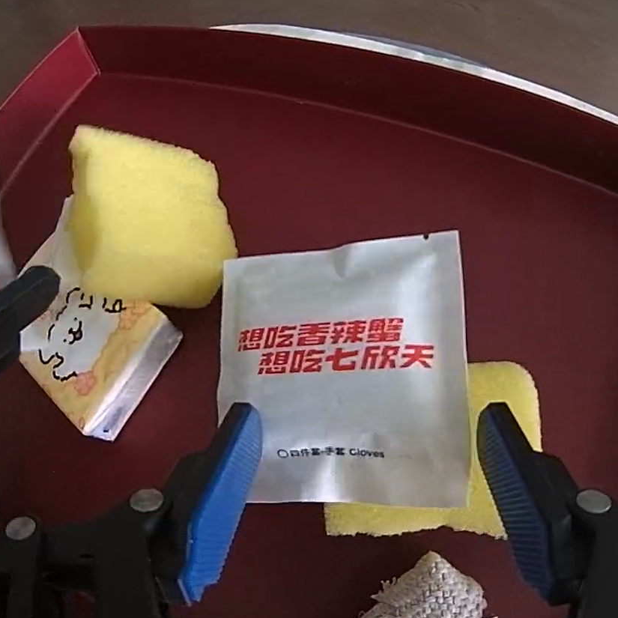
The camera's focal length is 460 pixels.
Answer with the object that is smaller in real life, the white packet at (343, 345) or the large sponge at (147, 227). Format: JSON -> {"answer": "large sponge"}
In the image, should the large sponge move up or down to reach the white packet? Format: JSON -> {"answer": "down"}
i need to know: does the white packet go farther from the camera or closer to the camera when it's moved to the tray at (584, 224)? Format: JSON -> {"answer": "farther"}
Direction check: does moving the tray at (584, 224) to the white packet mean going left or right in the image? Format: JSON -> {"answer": "left"}
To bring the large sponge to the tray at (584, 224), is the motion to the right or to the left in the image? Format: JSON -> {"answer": "right"}
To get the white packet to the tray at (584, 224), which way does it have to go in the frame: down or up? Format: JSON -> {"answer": "up"}
